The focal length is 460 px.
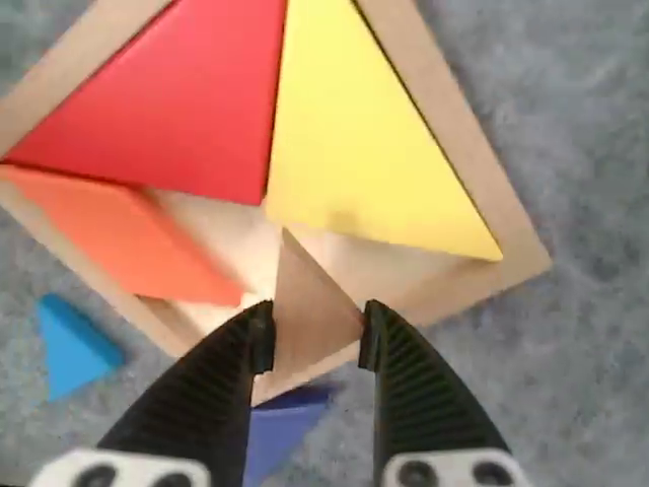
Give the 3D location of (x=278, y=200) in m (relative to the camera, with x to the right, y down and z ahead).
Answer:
(-0.011, -0.011, 0.129)

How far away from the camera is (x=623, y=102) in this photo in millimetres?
125

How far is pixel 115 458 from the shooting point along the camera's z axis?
73mm

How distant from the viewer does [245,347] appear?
106 mm

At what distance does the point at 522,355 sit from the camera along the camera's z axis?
168 millimetres

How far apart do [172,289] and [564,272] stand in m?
0.13

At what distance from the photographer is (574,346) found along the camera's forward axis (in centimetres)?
16.5

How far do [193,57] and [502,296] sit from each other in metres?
0.12

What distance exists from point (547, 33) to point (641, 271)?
0.08 meters

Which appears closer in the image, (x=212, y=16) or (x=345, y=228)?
(x=212, y=16)

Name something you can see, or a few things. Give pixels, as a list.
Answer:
- tan triangle (305,305)

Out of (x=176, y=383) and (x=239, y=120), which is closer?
(x=176, y=383)

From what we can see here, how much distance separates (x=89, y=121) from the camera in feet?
0.39

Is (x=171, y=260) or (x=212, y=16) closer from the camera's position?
(x=212, y=16)

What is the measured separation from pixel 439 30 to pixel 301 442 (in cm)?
16.4

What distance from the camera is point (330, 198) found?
12.8 cm

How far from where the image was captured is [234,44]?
0.11 m

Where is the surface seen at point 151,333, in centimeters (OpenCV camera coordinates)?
(-5.6, 3.2, 15.5)
